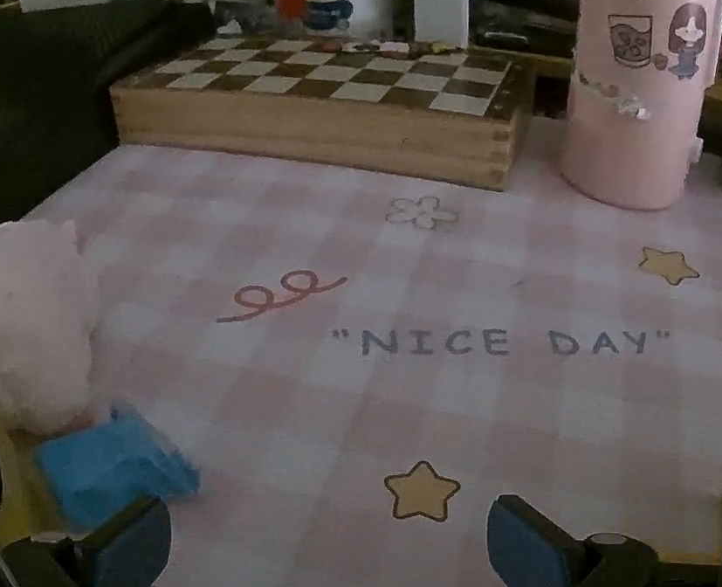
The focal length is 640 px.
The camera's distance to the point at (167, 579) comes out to 0.189 meters.
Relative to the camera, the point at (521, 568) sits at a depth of 0.109 meters.
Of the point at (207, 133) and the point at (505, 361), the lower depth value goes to the point at (505, 361).
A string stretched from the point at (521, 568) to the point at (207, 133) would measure 0.382 meters.
